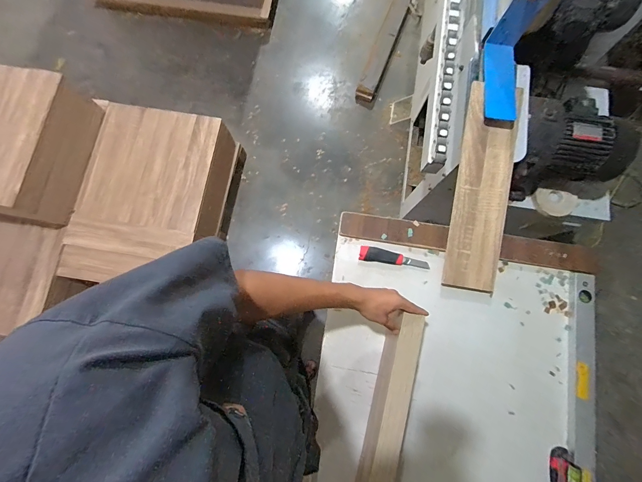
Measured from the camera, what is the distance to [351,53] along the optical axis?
1926 mm

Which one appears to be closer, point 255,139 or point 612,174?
point 612,174

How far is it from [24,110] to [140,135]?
1.255 feet

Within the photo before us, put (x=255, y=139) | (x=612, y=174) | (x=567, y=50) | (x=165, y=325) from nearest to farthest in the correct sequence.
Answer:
(x=165, y=325)
(x=567, y=50)
(x=612, y=174)
(x=255, y=139)

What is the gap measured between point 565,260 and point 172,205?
4.736 ft

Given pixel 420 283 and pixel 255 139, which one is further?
pixel 255 139

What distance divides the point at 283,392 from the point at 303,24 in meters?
2.302

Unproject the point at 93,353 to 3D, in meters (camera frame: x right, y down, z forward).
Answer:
(-0.143, 0.071, 0.187)

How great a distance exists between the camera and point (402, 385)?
64.9 cm

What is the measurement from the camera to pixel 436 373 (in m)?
0.829

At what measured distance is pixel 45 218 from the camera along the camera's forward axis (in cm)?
121.2

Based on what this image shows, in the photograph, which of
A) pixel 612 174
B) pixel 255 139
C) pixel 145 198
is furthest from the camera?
pixel 255 139

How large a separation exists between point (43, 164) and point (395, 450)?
1475 mm

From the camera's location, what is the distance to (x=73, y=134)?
1.236 m

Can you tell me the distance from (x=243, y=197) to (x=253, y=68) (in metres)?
0.862

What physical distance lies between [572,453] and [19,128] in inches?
80.97

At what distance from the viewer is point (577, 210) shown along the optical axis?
1.099 meters

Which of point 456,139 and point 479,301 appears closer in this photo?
point 479,301

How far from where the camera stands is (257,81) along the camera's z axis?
6.156 feet

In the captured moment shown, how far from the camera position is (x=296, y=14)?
2.045 metres

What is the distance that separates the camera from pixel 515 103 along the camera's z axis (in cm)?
79.1

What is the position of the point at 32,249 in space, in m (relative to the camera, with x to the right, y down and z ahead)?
(-1.291, 0.036, 1.325)

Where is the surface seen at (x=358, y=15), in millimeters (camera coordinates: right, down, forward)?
(252, -1517, 1991)
